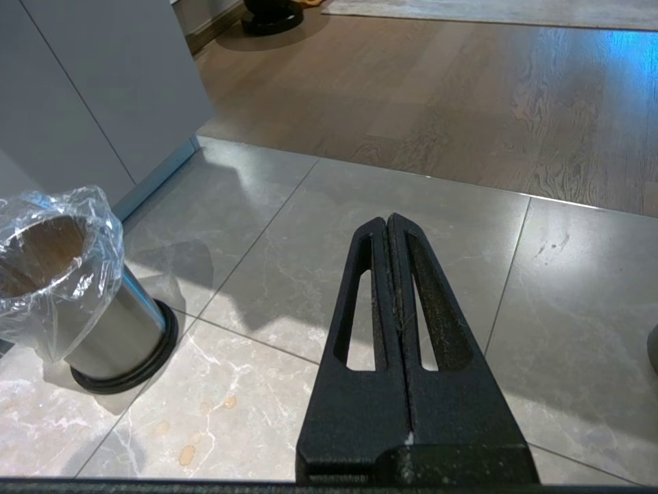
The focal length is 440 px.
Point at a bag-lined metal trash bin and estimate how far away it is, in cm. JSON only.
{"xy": [46, 290], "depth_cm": 67.4}
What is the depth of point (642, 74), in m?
1.352
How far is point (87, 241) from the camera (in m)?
0.739
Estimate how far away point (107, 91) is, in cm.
100.9
